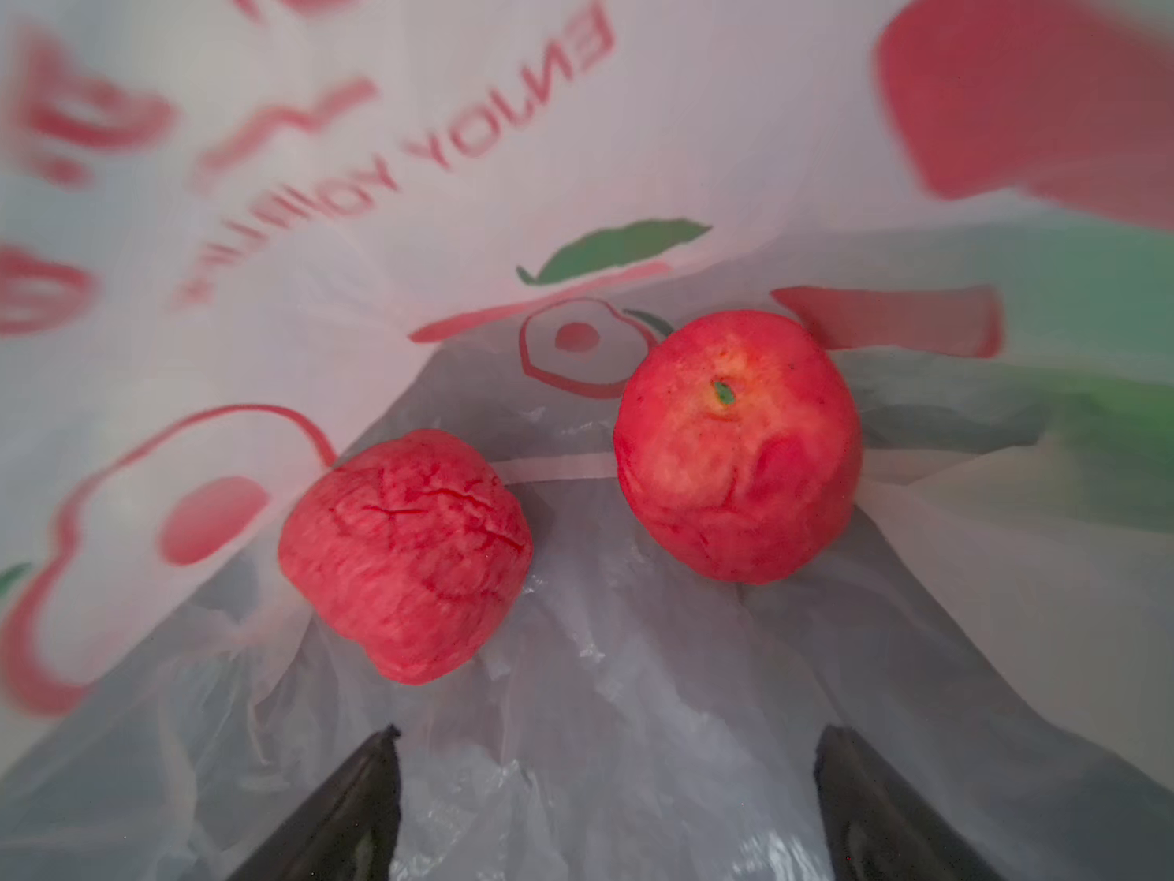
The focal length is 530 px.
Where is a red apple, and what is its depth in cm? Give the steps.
Position in the image: (736, 438)
Opposite edges: (661, 344), (819, 551)
Size in pixels = sqrt((819 - 661)**2 + (551 - 344)**2) = 260 px
Real size ~ 7.1 cm
Depth = focal length * real size / size in pixels = 530 * 7.1 / 260 = 14.5 cm
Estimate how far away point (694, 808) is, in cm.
17.2
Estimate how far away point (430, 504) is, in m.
0.175
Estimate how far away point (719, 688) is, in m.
0.182
